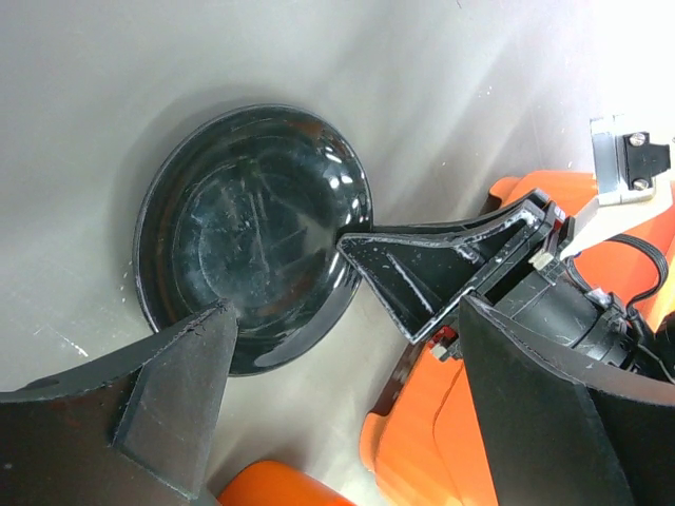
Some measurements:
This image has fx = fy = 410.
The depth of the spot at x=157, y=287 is 20 cm.
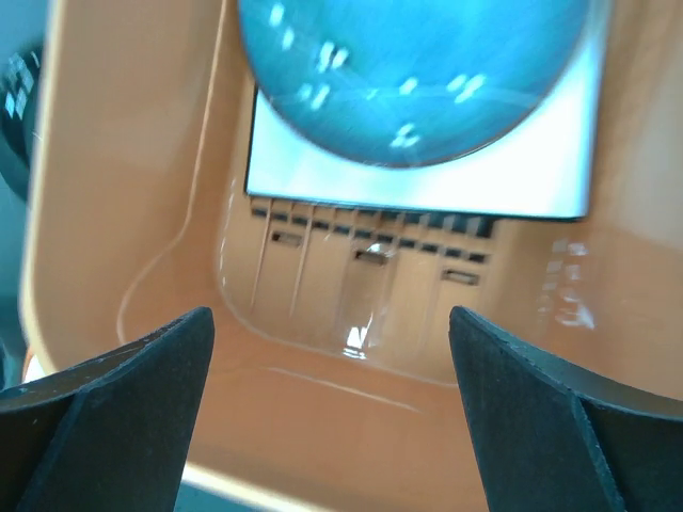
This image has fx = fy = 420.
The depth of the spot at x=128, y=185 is 22 cm.
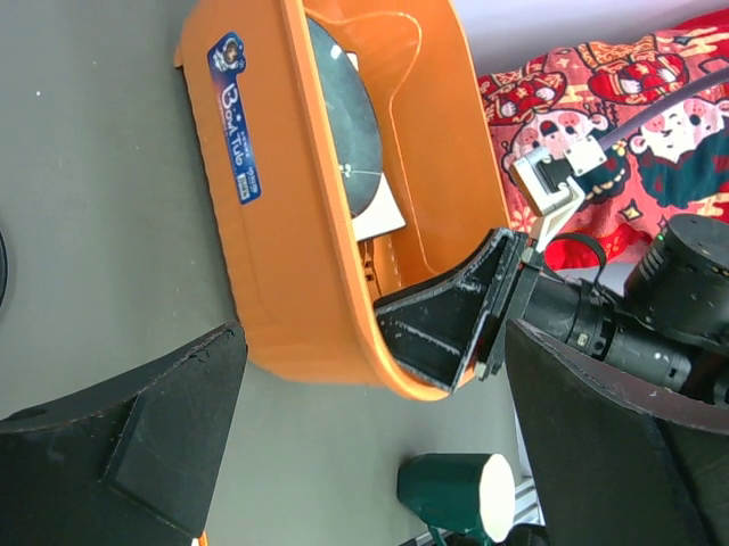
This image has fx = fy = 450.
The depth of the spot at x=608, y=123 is 58 cm.
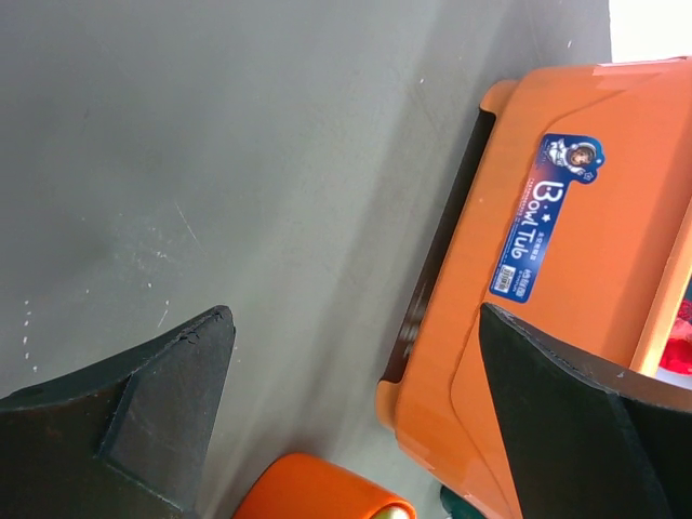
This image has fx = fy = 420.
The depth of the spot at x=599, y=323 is 25 cm.
